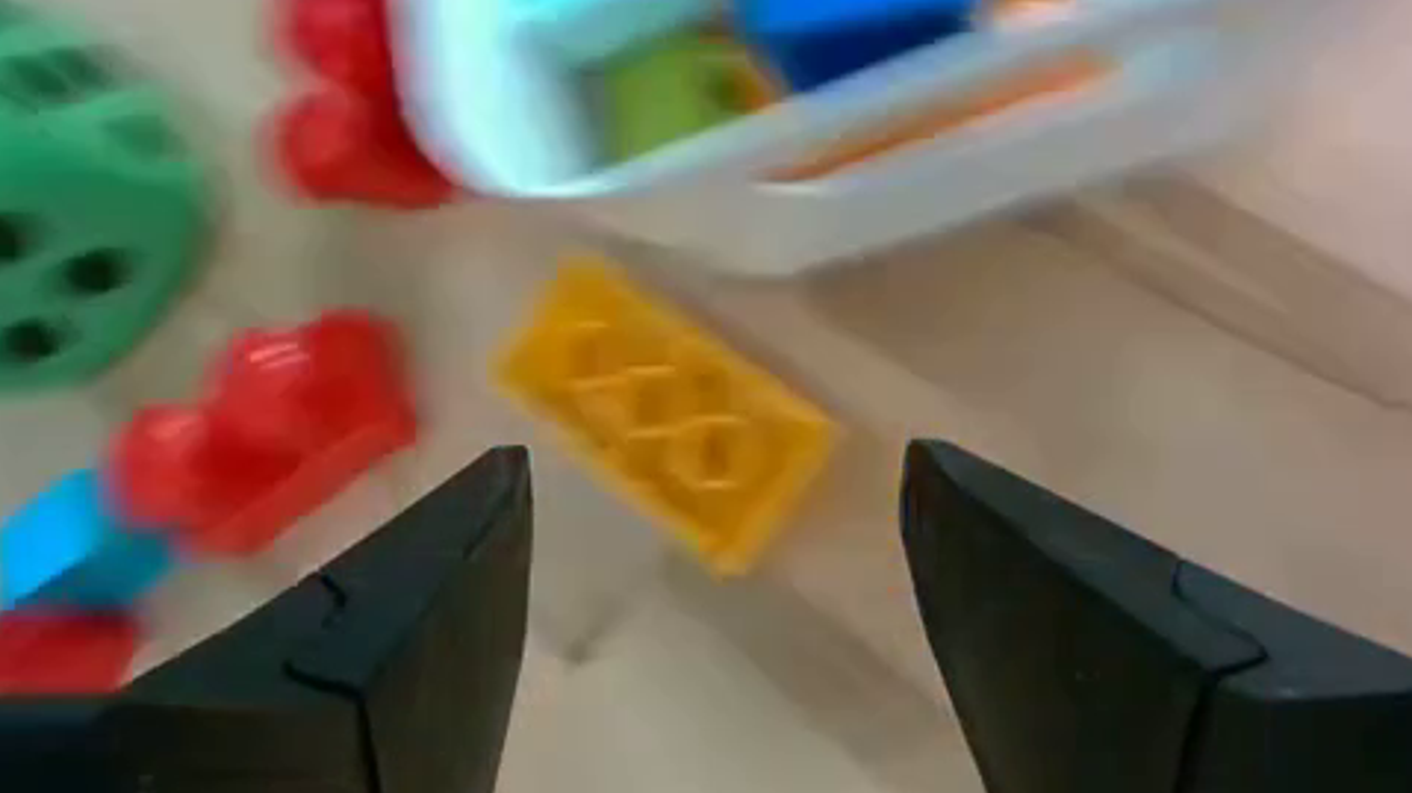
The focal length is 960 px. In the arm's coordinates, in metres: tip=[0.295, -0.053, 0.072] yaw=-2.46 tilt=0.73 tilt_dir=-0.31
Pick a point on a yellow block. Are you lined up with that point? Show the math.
Yellow block: at (667, 411)
Where the gripper would land if it went straight down: (889, 523)
Gap right in the picture ≈ -0.034 m
Gap up in the picture ≈ 0.020 m
Picture right, in the arm's axes = (cos(yaw), sin(yaw)) = (cos(-2.46), sin(-2.46)) = (-0.777, -0.630)
Picture up, in the arm's axes = (-sin(yaw), cos(yaw)) = (0.630, -0.777)
Move = gap right · picture right + gap up · picture up = -0.034 · (-0.777, -0.630) + 0.020 · (0.630, -0.777) = (0.039, 0.006) m
Target = tip + move = (0.295, -0.053) + (0.039, 0.006) = (0.334, -0.047) m
Length of the move = √(0.039² + 0.006²) = 0.039 m
Lined up (within 0.02 m)? 0.039 ≥ 0.02, so no
